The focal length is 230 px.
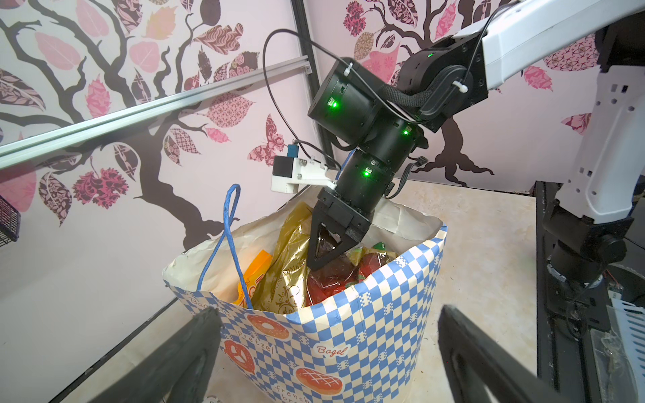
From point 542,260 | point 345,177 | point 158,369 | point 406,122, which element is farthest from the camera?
point 542,260

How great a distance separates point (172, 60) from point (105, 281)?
1.670 feet

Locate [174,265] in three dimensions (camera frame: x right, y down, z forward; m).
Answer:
(-0.186, 0.084, 0.274)

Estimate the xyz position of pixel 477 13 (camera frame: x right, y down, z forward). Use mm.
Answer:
(368, -404, 547)

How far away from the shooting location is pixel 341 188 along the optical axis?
27.0cm

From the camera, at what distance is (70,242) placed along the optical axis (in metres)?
0.46

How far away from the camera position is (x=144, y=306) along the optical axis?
1.879ft

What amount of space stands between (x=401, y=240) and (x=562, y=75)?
1.862 ft

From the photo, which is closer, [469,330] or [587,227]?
[469,330]

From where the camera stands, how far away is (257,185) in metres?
0.81

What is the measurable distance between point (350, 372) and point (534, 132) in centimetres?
72.5

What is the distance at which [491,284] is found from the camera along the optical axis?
441 mm

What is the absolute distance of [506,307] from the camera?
40.3cm

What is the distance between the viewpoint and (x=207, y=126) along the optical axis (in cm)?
64.4

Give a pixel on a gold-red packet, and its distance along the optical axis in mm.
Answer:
[290,261], 303 mm

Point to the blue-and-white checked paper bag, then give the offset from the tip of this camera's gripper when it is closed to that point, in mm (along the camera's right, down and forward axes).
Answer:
(348, 331), offset (19, 55, 88)

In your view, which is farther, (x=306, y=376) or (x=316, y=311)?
(x=306, y=376)

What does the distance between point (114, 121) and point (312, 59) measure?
0.65 metres

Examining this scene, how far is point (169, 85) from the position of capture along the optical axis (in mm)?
556
